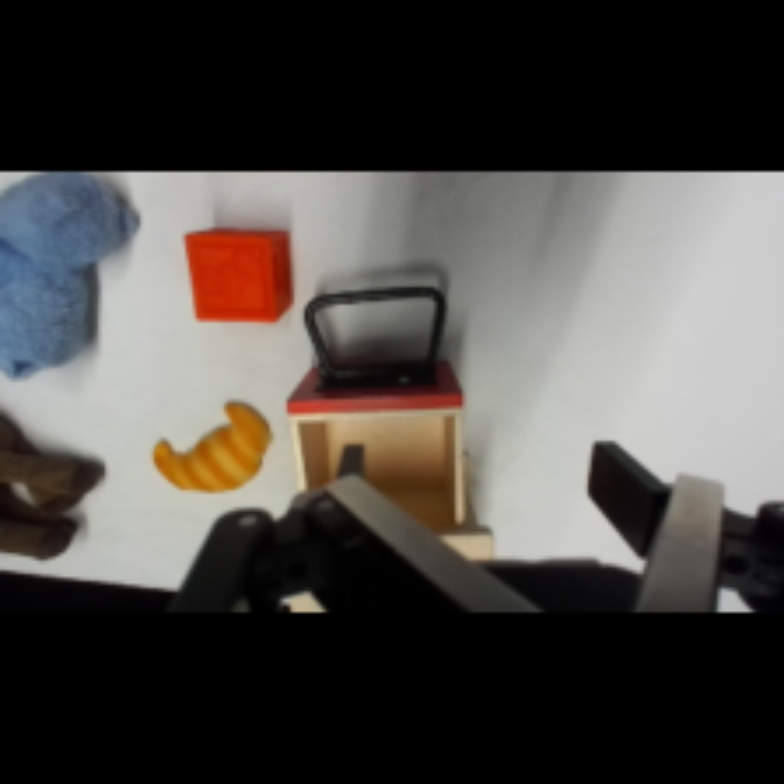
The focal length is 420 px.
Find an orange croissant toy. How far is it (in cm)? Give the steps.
Pixel: (232, 456)
Opposite edges: (206, 437), (236, 488)
Apparent size = sqrt((236 - 206)^2 + (488 - 437)^2) = 59 px
Actual size: about 5.4 cm
Distance = focal length * actual size / apparent size = 420 * 5.4 / 59 = 38.4 cm
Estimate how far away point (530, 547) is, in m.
0.442
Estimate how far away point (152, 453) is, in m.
0.392
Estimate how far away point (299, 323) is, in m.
0.345
